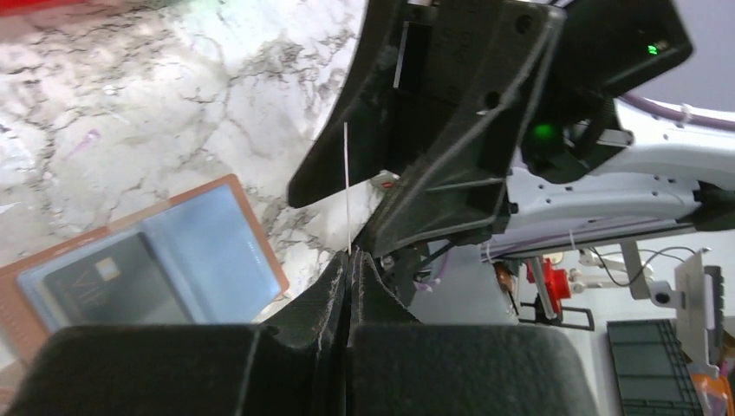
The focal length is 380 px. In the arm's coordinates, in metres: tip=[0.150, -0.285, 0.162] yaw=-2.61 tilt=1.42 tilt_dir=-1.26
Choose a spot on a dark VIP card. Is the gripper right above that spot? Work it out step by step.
Dark VIP card: at (111, 288)
Spot straight below the gripper: (159, 301)
Offset right in the image: about -0.027 m
Offset up in the image: about 0.002 m
Image right, in the arm's axes = (cos(yaw), sin(yaw)) = (cos(-2.61), sin(-2.61)) = (-0.862, -0.507)
Image up, in the arm's axes = (-sin(yaw), cos(yaw)) = (0.507, -0.862)
Move = offset right * image right + offset up * image up = -0.027 * (-0.862, -0.507) + 0.002 * (0.507, -0.862) = (0.024, 0.012) m
Target = tip + move = (0.150, -0.285) + (0.024, 0.012) = (0.174, -0.273) m
Distance to move = sqrt(0.024^2 + 0.012^2) = 0.027 m
Lined up (within 0.02 m)? 0.027 >= 0.02, so no
